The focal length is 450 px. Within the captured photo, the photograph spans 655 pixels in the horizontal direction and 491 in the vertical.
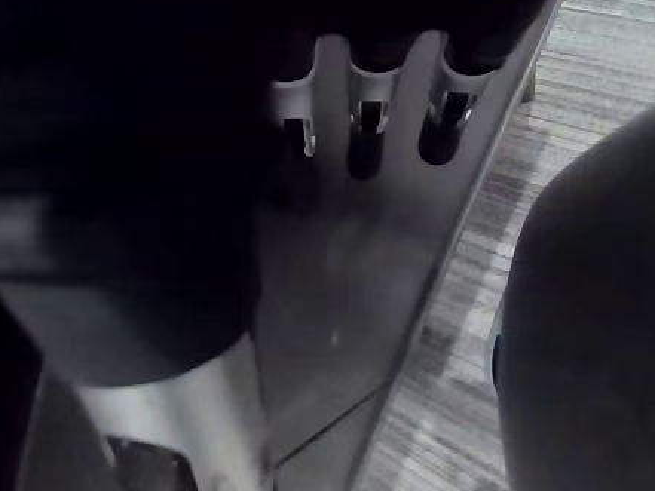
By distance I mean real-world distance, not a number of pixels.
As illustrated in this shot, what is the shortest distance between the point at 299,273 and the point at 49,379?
0.101 meters

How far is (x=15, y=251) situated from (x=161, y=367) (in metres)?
0.027

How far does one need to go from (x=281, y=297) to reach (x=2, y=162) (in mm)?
118

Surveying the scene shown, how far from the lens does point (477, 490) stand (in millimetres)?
597

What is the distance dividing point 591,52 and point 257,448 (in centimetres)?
69.0

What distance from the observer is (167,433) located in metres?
0.076

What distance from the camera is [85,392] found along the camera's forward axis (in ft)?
0.253

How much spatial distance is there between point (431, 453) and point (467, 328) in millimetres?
184

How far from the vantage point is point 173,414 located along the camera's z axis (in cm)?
7.4

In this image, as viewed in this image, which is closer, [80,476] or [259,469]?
[259,469]

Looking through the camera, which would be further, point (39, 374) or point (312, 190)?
point (312, 190)

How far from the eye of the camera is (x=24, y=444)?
0.296ft

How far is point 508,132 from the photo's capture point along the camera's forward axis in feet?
2.058

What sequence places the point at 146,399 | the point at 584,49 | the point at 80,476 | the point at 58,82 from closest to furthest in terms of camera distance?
the point at 58,82 → the point at 146,399 → the point at 80,476 → the point at 584,49

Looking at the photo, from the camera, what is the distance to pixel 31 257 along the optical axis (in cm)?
6.3

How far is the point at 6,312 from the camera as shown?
76mm

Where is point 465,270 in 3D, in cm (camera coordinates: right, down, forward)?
(19.4, 3.6, 63.6)

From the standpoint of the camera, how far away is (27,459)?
92mm

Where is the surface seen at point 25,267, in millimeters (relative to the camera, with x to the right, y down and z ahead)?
(-44, 3, 64)

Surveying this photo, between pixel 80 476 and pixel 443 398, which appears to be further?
pixel 443 398

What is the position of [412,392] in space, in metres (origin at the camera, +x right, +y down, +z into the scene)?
(0.122, 0.212, 0.640)

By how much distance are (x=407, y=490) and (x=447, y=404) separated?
13.9cm

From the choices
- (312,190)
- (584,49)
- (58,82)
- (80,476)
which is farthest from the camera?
(584,49)
